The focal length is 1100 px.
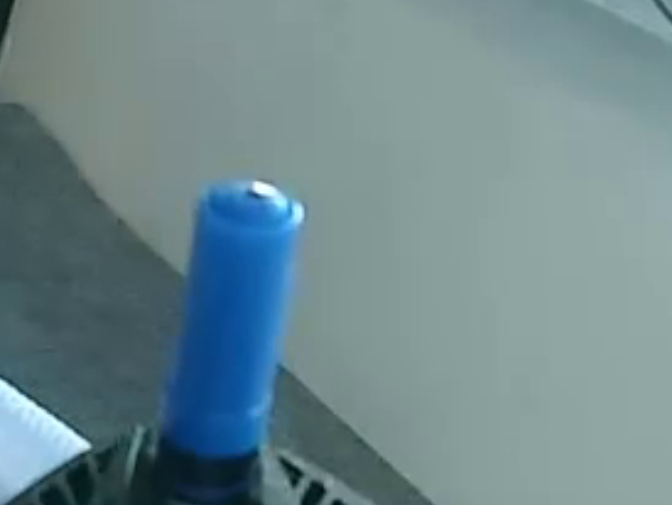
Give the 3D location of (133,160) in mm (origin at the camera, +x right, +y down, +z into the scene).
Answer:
(-121, -55, 655)

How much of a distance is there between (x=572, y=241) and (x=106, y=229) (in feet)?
0.95

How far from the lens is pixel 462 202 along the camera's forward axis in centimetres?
51.5

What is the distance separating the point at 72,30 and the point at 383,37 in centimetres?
24.4

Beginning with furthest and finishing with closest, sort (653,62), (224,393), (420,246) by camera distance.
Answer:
(420,246)
(653,62)
(224,393)

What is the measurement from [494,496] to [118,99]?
323mm

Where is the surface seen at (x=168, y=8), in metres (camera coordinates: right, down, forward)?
(-0.096, -0.140, 0.628)

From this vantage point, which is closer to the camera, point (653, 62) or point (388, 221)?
point (653, 62)

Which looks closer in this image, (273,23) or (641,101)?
(641,101)

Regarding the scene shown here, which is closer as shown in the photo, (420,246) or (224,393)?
(224,393)

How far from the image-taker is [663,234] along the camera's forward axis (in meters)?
0.45

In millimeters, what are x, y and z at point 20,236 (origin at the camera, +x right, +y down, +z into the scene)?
(-173, -9, 597)

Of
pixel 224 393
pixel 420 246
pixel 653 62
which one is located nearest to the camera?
pixel 224 393

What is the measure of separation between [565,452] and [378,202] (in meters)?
0.15

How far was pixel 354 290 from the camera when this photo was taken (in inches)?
21.99

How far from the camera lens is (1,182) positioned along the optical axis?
64.3cm

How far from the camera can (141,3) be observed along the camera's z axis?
0.64 metres

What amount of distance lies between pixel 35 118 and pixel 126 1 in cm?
12.1

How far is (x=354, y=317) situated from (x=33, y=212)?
204 millimetres

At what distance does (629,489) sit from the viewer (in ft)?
1.56

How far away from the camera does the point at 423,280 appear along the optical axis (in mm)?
532

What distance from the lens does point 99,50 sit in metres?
0.67

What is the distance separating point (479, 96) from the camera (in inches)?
19.80
